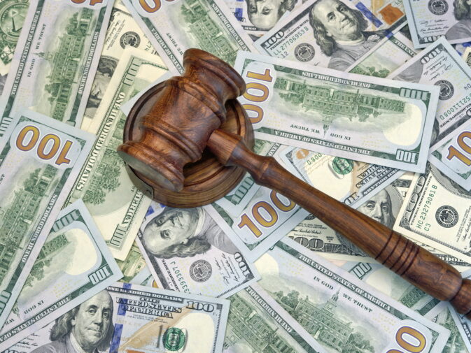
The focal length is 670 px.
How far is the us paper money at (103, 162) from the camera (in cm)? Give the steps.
Edges: (159, 57), (104, 241)
Real size ≈ 14.3 cm
Size in pixels = sqrt((159 - 104)^2 + (241 - 57)^2) = 192 px
Depth = focal length * real size / size in pixels = 670 * 14.3 / 192 = 49.9 cm
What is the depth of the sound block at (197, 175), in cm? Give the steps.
Edges: (122, 139), (253, 139)
Real size ≈ 9.5 cm
Size in pixels = 253 - 122 = 131 px
Depth = focal length * real size / size in pixels = 670 * 9.5 / 131 = 48.6 cm
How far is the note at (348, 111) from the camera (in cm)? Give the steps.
Edges: (238, 98), (431, 134)
Real size ≈ 14.7 cm
Size in pixels = sqrt((431 - 238)^2 + (134 - 98)^2) = 196 px
Depth = focal length * real size / size in pixels = 670 * 14.7 / 196 = 50.2 cm
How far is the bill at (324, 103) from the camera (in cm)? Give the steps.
Edges: (238, 98), (431, 134)
Real size ≈ 14.7 cm
Size in pixels = sqrt((431 - 238)^2 + (134 - 98)^2) = 196 px
Depth = focal length * real size / size in pixels = 670 * 14.7 / 196 = 50.2 cm
